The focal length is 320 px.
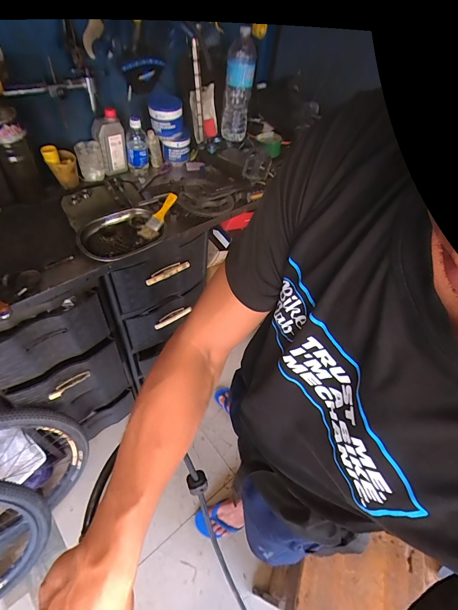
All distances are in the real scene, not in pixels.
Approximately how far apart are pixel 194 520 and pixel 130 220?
42.70 inches

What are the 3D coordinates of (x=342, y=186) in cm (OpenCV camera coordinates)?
(8.4, -8.8, 23.7)

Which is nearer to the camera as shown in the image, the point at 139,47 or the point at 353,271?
the point at 353,271

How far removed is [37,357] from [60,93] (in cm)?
71.0

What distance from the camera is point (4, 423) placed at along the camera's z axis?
823 mm

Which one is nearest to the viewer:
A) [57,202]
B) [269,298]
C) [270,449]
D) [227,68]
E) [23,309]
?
[269,298]

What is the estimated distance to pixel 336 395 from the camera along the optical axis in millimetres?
279

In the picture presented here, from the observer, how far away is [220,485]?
4.176 ft

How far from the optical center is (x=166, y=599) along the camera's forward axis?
1057mm

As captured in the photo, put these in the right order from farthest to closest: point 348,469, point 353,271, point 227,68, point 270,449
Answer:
point 227,68, point 270,449, point 348,469, point 353,271

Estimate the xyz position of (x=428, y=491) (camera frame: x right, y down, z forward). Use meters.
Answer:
(0.126, 0.118, 0.202)

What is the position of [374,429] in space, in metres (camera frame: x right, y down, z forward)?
(0.102, 0.087, 0.223)

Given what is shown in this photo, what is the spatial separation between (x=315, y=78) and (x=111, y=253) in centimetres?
92.9

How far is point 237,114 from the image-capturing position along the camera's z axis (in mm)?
1094

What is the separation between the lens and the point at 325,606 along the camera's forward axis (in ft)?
2.510

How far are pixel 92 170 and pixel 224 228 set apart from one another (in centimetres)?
46.4

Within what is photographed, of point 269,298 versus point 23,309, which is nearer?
point 269,298

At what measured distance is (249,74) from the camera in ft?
3.289

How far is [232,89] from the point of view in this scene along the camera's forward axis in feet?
3.455

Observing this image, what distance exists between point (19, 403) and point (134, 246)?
533mm

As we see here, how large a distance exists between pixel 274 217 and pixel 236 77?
0.969m

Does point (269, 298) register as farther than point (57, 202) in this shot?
No

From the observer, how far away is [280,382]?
0.341m
